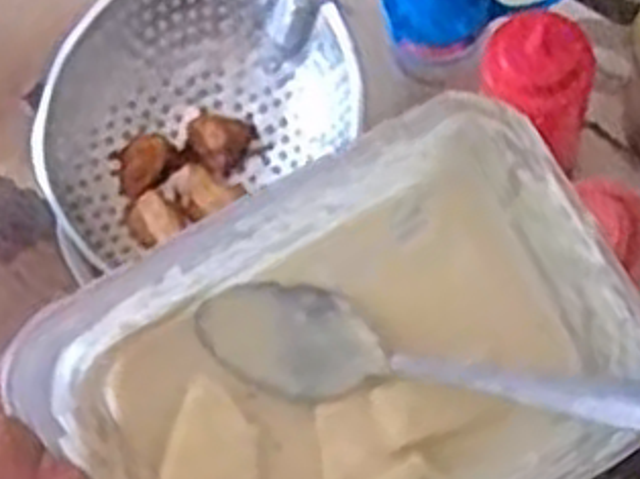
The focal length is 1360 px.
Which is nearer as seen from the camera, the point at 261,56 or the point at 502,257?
the point at 502,257

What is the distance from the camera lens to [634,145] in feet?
2.853

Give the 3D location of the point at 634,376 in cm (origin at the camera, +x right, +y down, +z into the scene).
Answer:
(9.3, 4.0, 39.7)

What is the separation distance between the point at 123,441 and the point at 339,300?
0.083 meters

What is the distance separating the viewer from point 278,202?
411 millimetres

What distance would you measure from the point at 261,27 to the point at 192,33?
4.3 centimetres

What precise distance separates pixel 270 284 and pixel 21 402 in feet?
0.332

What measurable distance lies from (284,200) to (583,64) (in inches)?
13.19

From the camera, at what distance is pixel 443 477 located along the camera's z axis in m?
0.440

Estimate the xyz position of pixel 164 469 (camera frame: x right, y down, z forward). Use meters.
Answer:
(-0.049, 0.073, 0.440)

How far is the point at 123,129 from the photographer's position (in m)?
0.834

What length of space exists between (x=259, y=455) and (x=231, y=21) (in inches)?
16.31

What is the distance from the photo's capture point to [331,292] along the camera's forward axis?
0.459 metres

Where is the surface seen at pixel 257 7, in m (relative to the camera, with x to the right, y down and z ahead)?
(-0.037, -0.138, 0.805)

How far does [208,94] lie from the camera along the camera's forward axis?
0.829m

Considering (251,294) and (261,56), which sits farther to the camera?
(261,56)

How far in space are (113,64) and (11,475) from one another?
479mm

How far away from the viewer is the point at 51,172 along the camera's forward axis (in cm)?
83.6

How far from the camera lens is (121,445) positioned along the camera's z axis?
1.448 ft

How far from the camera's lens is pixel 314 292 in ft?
1.509
